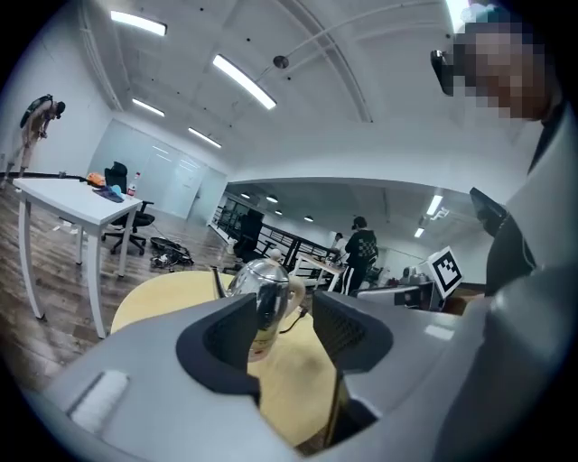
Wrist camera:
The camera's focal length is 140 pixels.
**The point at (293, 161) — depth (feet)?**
around 9.0 ft

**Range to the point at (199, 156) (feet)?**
around 13.0 ft

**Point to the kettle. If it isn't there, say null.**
(263, 293)

